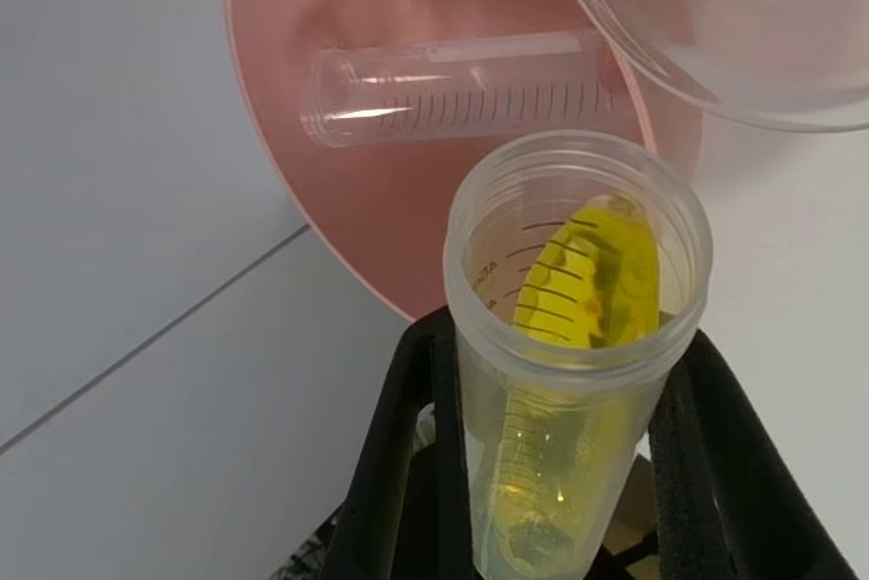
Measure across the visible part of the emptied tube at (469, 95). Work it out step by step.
True size ≈ 3.0 cm
Opposite edges: (468, 40), (471, 138)
Size in the image = √((471 - 468)² + (138 - 40)²) = 98 px
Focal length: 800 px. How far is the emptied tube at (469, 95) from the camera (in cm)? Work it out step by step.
Depth = focal length × true size / size in the image = 800 × 3.0 / 98 = 24.5 cm
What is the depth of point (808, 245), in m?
0.257
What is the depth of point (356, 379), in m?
0.634
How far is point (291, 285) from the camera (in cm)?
47.7
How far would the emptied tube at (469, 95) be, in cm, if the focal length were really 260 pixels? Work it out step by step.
Depth = focal length × true size / size in the image = 260 × 3.0 / 98 = 8.0 cm
